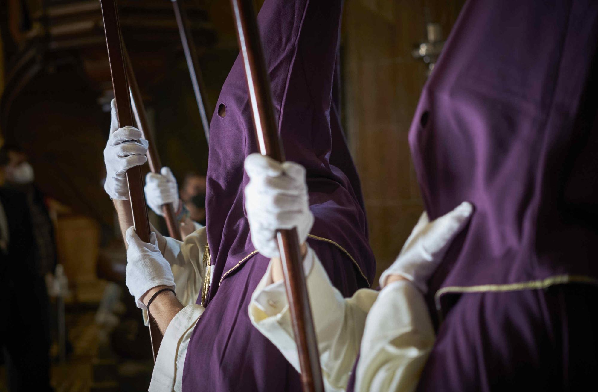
Which is the more faraway one, the white glove @ 275,201 or the spot at 183,332?
(A) the spot at 183,332 (B) the white glove @ 275,201
(A) the spot at 183,332

the shirt cuff @ 277,289 vs the polished wooden rod @ 151,141, which is further away
(A) the polished wooden rod (B) the shirt cuff
(A) the polished wooden rod

Tell me the distance from the viewpoint to the spot at 321,54.
(A) 4.4 ft (B) 8.8 ft
(A) 4.4 ft

I want to know how far the spot at 178,318 is from the camera.
(A) 7.7 ft (B) 4.4 ft (C) 2.5 ft
(B) 4.4 ft

